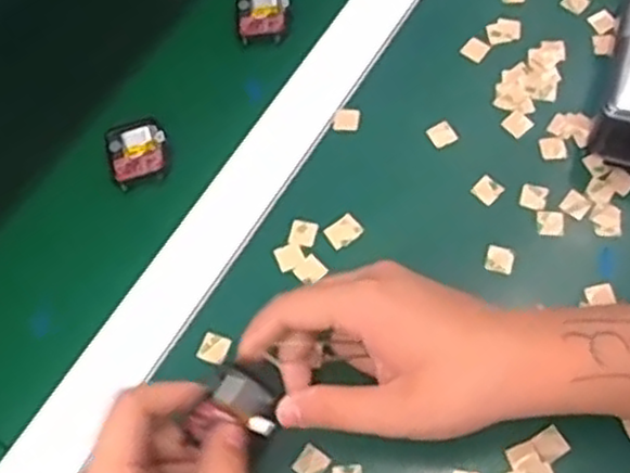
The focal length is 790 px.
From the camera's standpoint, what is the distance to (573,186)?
18.64 inches

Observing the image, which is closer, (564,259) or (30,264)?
(564,259)

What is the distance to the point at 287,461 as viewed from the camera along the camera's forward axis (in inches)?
16.84

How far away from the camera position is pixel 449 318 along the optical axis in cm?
36.5

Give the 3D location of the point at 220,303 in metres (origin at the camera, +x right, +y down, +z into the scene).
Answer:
(-0.053, 0.038, 0.468)

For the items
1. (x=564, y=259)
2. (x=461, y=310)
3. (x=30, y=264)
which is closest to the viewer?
(x=461, y=310)

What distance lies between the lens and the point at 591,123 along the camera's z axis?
1.573ft

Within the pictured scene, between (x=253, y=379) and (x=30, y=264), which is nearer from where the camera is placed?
(x=253, y=379)

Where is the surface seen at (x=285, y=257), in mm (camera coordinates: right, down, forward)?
(-16, 12, 475)

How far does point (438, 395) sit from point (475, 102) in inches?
8.62

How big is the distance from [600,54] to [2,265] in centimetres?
39.9

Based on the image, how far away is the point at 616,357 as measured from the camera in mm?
354

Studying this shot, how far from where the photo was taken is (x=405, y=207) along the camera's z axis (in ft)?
1.570

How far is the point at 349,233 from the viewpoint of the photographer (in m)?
0.476

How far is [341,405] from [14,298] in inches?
9.13

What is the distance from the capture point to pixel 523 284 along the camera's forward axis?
0.449m

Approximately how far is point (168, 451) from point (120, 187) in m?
0.185

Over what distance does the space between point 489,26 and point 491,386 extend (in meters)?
0.274

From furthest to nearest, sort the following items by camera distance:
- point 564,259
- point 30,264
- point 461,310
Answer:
1. point 30,264
2. point 564,259
3. point 461,310

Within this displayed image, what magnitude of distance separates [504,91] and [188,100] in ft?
0.677

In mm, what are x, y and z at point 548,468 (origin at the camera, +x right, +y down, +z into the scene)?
(122, 121, 407)

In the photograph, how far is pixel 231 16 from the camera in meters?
0.549
